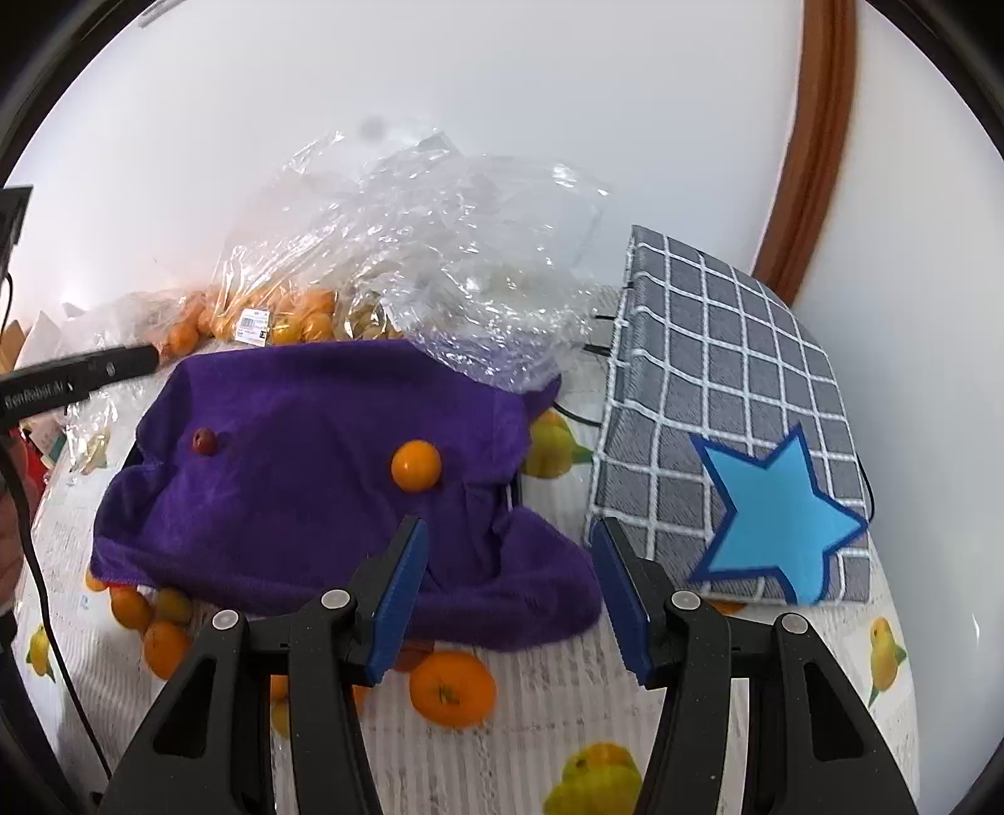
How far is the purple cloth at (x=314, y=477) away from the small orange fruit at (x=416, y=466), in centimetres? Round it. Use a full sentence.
The vector from the purple cloth at (x=314, y=477) to the small orange fruit at (x=416, y=466) has a length of 8cm.
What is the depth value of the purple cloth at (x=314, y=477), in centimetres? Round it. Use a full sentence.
The estimated depth of the purple cloth at (x=314, y=477) from the camera is 25cm.
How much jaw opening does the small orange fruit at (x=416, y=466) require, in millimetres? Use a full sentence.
Side to side, the width of the small orange fruit at (x=416, y=466) is about 33mm.
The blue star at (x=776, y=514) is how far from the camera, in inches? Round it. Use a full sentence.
In this image, the depth of the blue star at (x=776, y=514) is roughly 9in.
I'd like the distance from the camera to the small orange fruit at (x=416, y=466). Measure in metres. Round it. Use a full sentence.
The small orange fruit at (x=416, y=466) has a depth from the camera of 0.23m.
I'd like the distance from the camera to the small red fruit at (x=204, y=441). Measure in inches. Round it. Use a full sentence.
In this image, the depth of the small red fruit at (x=204, y=441) is roughly 9in.
